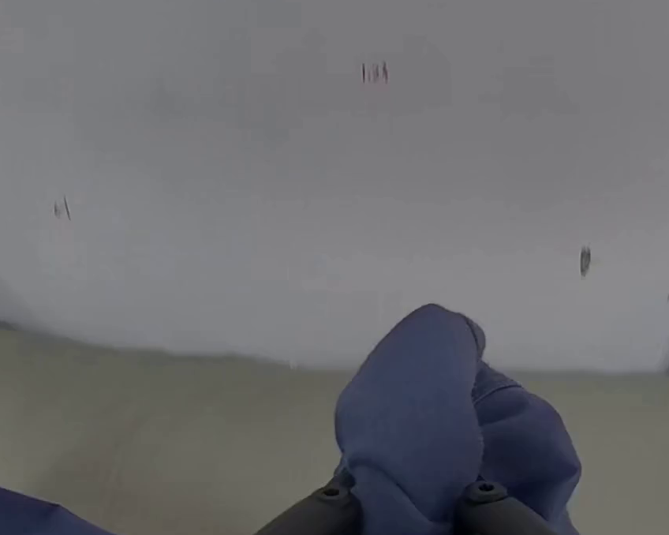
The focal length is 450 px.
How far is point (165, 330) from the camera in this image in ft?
2.761

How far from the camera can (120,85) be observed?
0.695 metres

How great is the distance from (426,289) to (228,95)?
1.437 ft

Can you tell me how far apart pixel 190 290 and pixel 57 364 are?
1.022 ft

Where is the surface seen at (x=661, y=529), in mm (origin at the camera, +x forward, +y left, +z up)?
(339, -344, -288)

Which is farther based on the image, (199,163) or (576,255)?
(199,163)

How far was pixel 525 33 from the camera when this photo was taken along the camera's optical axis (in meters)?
0.534

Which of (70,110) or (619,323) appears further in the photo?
(70,110)

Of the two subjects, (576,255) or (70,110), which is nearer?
(576,255)

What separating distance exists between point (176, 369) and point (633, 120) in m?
0.837

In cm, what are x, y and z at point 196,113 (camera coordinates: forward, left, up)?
(68.3, 22.8, 24.7)

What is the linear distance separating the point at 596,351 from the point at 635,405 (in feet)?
0.465

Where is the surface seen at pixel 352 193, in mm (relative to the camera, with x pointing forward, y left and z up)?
(673, -26, 112)

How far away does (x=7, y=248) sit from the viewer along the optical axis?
90.0 cm

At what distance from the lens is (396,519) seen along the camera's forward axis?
0.085 metres

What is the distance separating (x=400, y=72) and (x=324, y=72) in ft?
0.361

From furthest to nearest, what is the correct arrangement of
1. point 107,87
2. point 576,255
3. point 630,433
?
point 107,87 > point 576,255 > point 630,433

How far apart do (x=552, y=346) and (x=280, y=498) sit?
50.0 cm

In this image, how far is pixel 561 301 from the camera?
2.153ft

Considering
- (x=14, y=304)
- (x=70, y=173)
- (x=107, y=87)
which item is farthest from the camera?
(x=14, y=304)

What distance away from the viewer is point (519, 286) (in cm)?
66.4

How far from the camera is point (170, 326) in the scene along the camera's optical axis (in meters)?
0.836

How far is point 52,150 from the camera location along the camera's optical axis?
2.540 feet
